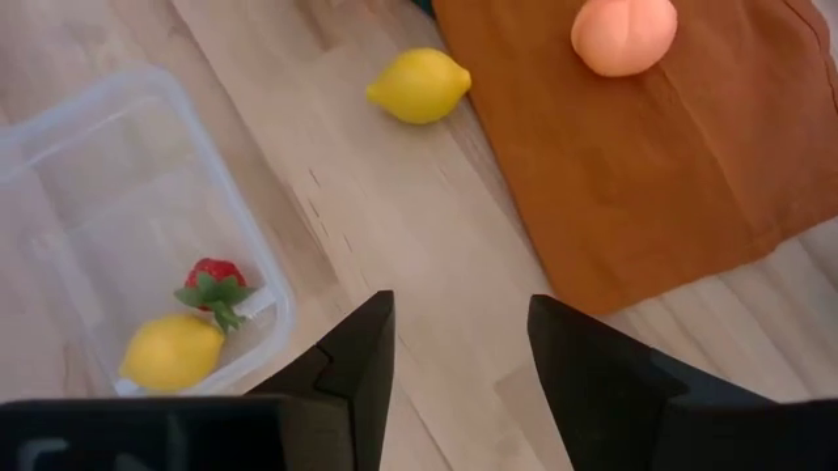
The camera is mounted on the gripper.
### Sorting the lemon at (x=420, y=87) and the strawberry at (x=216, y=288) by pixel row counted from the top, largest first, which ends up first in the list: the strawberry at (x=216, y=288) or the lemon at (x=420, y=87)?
The strawberry.

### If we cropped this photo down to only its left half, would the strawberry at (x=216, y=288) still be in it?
Yes.

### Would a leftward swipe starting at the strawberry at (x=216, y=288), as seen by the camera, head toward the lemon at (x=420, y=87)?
No.

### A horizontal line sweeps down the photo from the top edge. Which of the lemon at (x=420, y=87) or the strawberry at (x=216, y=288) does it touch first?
The lemon.

